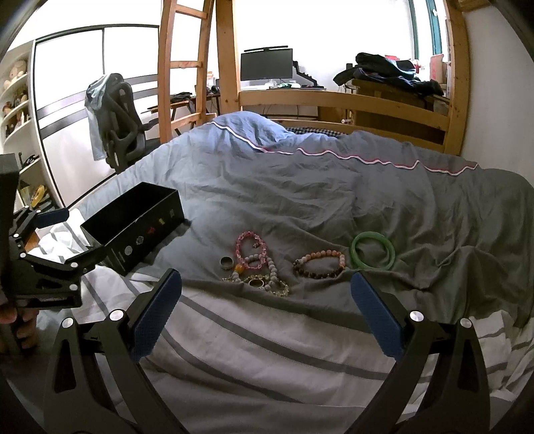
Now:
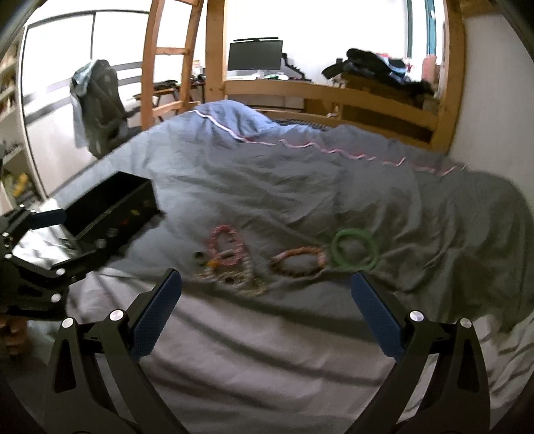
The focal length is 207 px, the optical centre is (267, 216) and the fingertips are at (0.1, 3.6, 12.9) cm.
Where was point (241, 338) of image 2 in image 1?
[268, 335]
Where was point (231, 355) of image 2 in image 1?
[258, 351]
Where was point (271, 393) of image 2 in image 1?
[296, 386]
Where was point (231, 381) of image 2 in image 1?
[258, 376]
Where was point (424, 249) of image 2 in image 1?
[439, 249]
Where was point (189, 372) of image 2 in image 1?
[217, 368]
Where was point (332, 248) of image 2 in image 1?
[351, 251]
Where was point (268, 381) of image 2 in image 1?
[293, 376]
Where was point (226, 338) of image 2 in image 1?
[254, 336]
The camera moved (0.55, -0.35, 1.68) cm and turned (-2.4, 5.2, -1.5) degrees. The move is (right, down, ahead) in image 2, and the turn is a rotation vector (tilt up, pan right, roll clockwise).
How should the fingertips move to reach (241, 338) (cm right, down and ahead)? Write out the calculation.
Match in image 1: (268, 335)
Lens distortion: too large to triangulate
Depth by eye ≈ 16.5 cm
Right of the camera ≈ -2.3 cm
Down from the camera ≈ 11.2 cm
From the fingertips = (right, down, depth) − fingertips = (-2.3, 11.2, 16.5) − (0.1, 3.6, 12.9) = (-2.4, 7.6, 3.6) cm
Between the fingers? no
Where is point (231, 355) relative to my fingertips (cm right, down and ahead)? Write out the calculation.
Match in image 1: (258, 351)
Lens distortion: too large to triangulate
Depth by eye ≈ 15.0 cm
Right of the camera ≈ -3.1 cm
Down from the camera ≈ 12.2 cm
From the fingertips = (right, down, depth) − fingertips = (-3.1, 12.2, 15.0) − (0.1, 3.6, 12.9) = (-3.2, 8.6, 2.1) cm
Between the fingers? no
